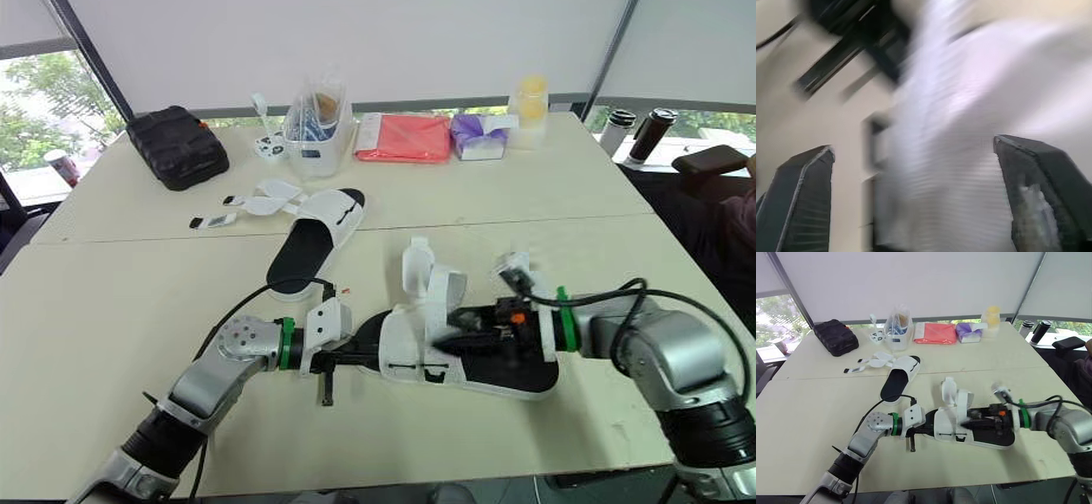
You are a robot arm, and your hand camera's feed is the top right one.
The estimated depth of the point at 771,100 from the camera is 325 mm.
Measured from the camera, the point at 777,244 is 60 mm away.
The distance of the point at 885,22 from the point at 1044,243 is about 160 mm.
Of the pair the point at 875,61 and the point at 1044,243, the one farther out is the point at 875,61.
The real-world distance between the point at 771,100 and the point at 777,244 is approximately 291 mm.
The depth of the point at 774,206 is 67 mm.
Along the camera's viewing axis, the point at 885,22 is 205 mm out.
